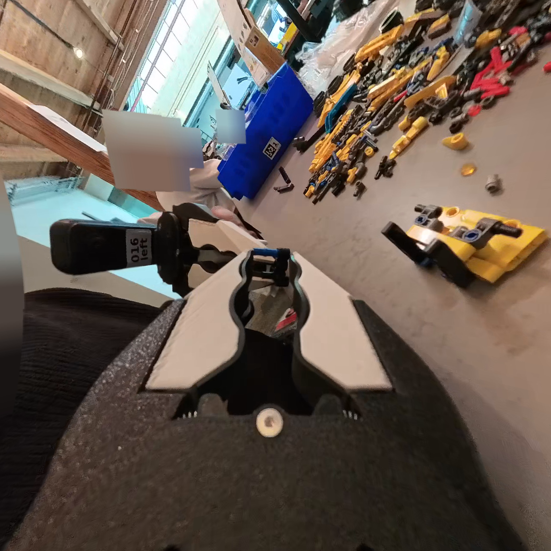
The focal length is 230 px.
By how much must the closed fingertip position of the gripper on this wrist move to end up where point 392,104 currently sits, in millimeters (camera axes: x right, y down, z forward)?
(131, -177, 106)

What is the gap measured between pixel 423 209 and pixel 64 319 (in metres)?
0.343

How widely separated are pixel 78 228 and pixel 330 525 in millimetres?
227

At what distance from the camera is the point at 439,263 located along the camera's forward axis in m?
0.115

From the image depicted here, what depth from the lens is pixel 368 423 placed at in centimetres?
5.5

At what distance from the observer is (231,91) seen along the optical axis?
4809mm

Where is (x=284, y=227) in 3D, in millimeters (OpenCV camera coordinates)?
(14, -74, 358)

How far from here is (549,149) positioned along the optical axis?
0.409ft

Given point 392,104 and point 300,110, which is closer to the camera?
point 392,104

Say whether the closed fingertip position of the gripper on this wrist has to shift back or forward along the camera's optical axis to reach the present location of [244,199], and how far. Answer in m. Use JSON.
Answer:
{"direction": "forward", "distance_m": 0.530}

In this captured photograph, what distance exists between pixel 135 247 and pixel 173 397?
20.9cm

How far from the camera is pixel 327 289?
0.100 meters

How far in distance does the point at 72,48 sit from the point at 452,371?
19.929ft

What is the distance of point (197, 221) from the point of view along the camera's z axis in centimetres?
20.0

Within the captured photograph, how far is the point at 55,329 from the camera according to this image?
22.2 centimetres

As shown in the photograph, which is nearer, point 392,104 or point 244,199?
point 392,104

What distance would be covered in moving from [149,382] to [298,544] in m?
0.049

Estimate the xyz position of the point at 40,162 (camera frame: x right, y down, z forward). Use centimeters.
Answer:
(-432.3, -206.8, 424.4)

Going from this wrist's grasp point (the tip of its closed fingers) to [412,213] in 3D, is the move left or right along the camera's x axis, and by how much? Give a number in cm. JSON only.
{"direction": "right", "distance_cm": 10.5}

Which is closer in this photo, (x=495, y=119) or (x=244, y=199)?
(x=495, y=119)

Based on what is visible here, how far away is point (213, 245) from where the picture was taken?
0.619 feet

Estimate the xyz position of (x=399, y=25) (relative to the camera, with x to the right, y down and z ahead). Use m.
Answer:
(0.182, -0.366, 0.339)

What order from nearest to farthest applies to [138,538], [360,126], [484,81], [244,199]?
[138,538] → [484,81] → [360,126] → [244,199]

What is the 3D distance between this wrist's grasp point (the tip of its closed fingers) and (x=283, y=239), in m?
0.190

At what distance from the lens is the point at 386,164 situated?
0.718ft

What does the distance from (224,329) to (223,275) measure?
3.4 cm

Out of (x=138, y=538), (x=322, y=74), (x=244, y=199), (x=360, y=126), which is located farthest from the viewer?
(x=244, y=199)
